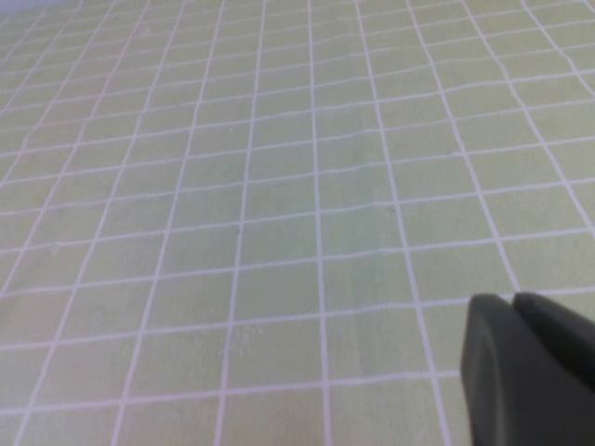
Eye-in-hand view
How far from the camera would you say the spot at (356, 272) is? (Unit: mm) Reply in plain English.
The z-distance from the camera to the spot at (356, 272) is 327 millimetres.

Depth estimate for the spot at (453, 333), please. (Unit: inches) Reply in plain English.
The spot at (453, 333) appears at a camera distance of 11.2 inches.

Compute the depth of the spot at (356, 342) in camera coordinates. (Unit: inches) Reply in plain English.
From the viewpoint of this photo, the spot at (356, 342) is 11.5 inches away.

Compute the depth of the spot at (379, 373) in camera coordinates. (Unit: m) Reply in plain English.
The spot at (379, 373) has a depth from the camera of 0.276 metres.

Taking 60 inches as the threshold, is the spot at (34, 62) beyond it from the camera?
no

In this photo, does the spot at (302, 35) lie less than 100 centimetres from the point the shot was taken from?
yes

